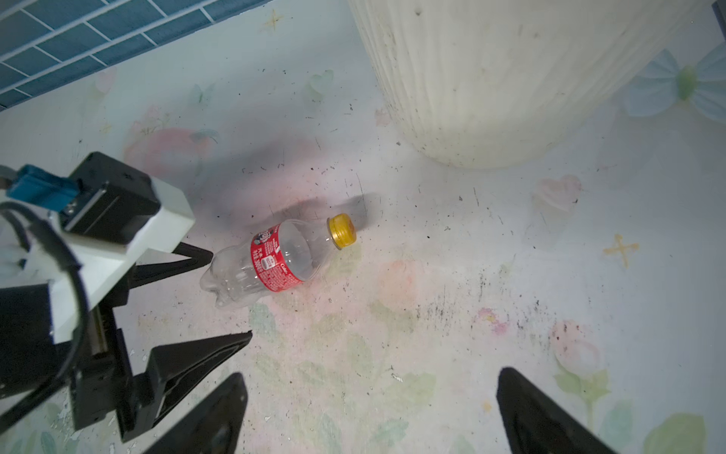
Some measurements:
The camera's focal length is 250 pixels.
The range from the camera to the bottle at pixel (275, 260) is 23.7 centimetres.
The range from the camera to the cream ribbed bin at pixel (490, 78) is 13.7 centimetres.
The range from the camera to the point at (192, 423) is 7.0 centimetres.
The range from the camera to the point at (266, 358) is 28.9 centimetres.
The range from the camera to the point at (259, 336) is 29.5 centimetres.
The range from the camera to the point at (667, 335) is 20.7 centimetres.
